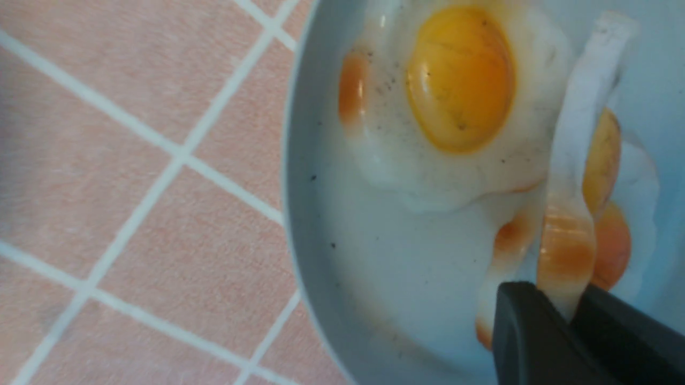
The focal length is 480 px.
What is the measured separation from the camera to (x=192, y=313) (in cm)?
13.6

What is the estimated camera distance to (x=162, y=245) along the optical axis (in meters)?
0.13

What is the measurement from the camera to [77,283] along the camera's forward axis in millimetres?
122

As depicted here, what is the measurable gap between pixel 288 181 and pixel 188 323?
0.06 metres

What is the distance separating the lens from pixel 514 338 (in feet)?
0.30

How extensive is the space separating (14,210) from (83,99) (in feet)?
0.10

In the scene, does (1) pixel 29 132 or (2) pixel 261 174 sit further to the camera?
(2) pixel 261 174

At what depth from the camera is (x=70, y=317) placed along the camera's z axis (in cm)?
12.3

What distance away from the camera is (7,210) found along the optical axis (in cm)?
11.3

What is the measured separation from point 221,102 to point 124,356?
0.07m

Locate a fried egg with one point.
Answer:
(570, 252)

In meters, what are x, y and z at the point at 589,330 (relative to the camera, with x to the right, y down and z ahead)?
(0.045, 0.025, 0.092)

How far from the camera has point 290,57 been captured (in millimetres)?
135

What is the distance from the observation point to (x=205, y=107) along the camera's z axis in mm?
128

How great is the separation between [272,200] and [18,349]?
0.238 feet

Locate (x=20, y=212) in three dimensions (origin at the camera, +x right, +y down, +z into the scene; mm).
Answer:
(-78, 3, 115)
